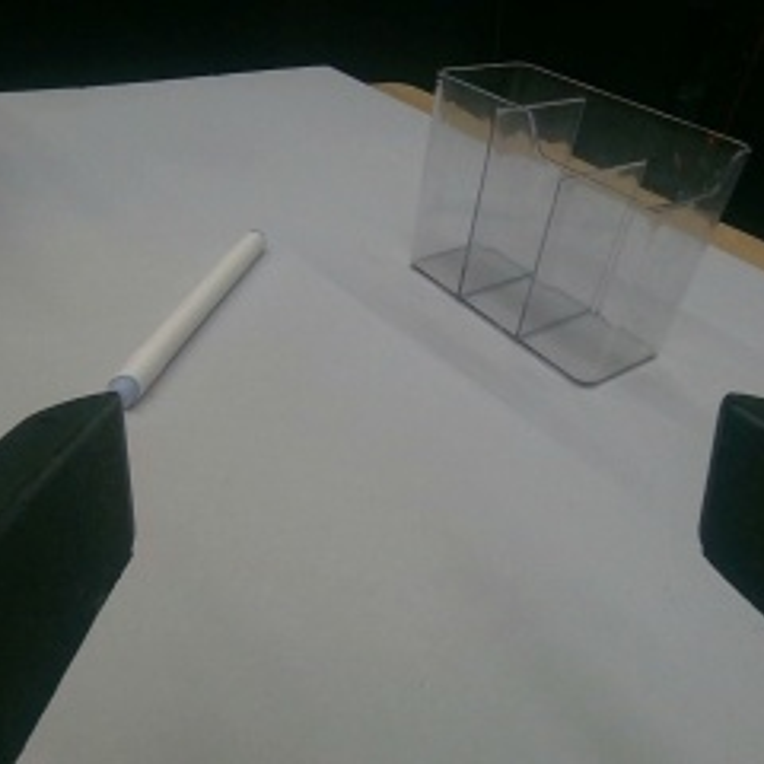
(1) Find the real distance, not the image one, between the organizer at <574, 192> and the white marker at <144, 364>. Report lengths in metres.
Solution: 0.184 meters
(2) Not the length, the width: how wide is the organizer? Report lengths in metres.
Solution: 0.131 meters
